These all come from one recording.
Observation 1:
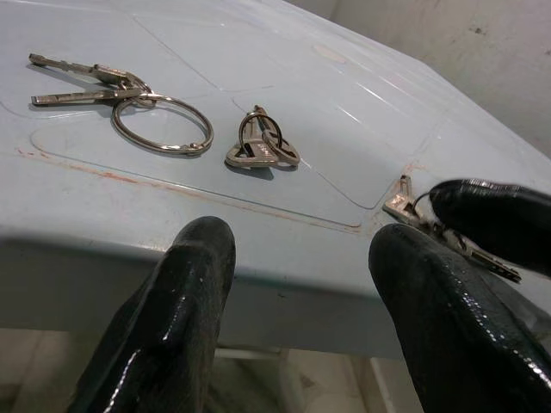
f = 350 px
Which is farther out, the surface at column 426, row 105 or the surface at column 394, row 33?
surface at column 394, row 33
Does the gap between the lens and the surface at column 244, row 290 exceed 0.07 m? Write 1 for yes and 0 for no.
1
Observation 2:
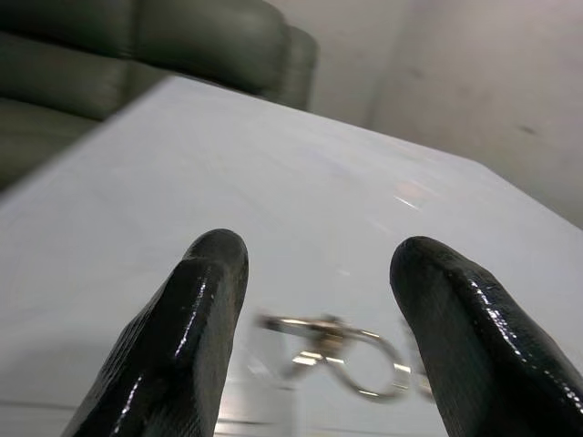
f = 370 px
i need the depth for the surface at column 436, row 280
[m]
0.080
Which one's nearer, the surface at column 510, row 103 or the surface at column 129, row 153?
surface at column 129, row 153
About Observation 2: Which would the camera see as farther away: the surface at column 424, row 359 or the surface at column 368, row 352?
surface at column 368, row 352
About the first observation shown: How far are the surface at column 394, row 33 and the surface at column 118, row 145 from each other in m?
1.183
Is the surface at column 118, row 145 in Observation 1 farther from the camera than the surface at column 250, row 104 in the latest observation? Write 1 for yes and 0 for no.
0
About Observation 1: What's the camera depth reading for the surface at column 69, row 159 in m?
0.116
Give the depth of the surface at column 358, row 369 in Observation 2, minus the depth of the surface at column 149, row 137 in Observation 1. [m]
0.043
